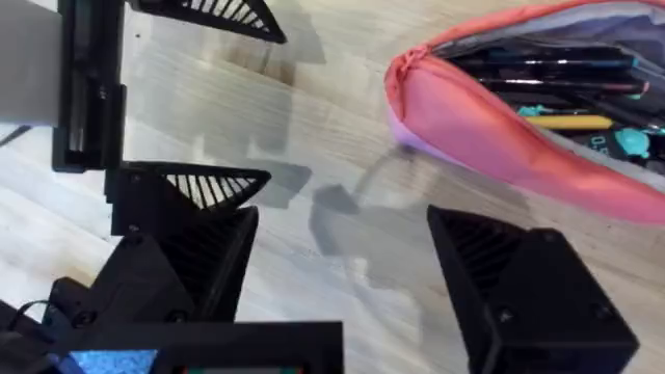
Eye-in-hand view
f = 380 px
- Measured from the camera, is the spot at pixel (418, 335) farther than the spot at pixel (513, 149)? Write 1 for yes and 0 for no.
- 1
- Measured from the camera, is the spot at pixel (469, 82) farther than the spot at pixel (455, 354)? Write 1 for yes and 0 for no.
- 0
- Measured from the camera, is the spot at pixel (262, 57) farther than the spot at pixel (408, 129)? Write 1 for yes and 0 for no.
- 1
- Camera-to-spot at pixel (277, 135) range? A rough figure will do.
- 36 cm
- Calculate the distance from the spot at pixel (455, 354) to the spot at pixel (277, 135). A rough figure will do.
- 26 cm
